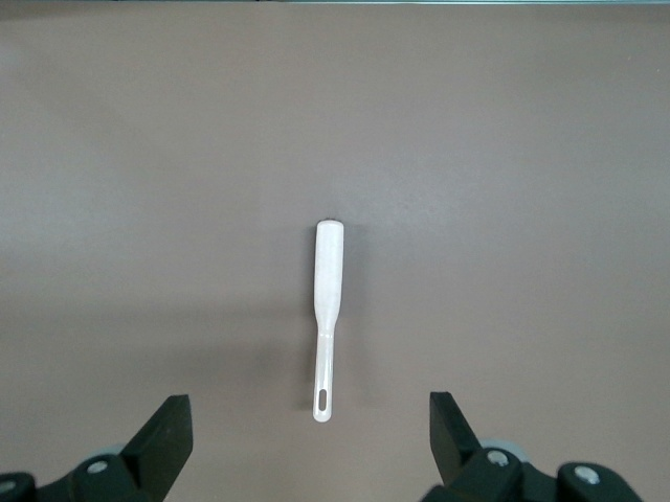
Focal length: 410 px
Which would the camera see as farther away: the spot at 573,474 or the spot at 581,126? -> The spot at 581,126.
Would you say the spot at 494,168 sits under 30 centimeters away from the camera? -> No.
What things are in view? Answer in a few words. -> A white handled utensil, black gripper fingers, a greyish-beige surface
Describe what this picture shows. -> A slim white utensil-like object with a slotted handle lies on a plain greyish-beige surface, with two black gripper fingers at the bottom of the view.
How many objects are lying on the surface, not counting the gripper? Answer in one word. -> One
